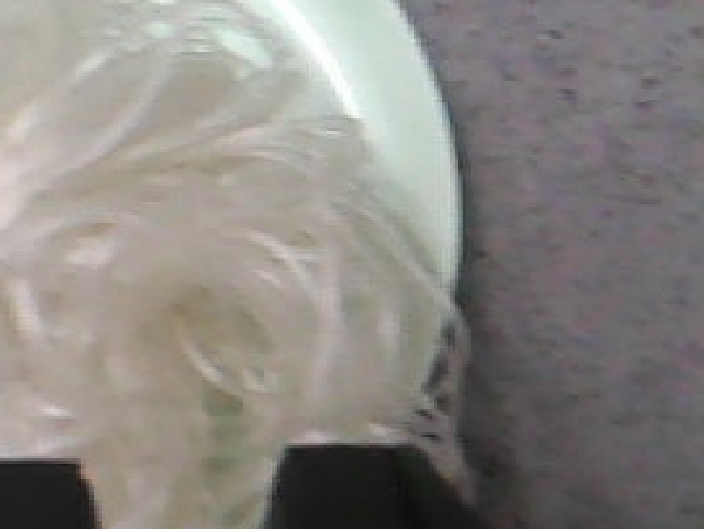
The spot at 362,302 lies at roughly 22.7 centimeters from the camera.
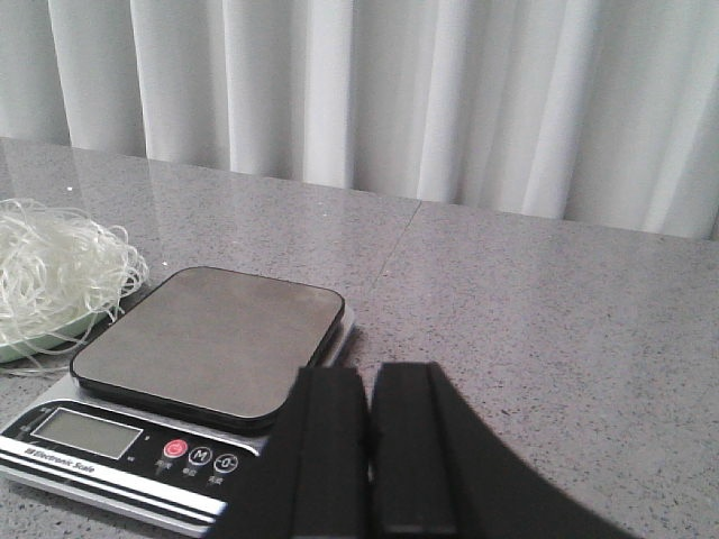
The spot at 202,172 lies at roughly 75.1 centimeters from the camera.
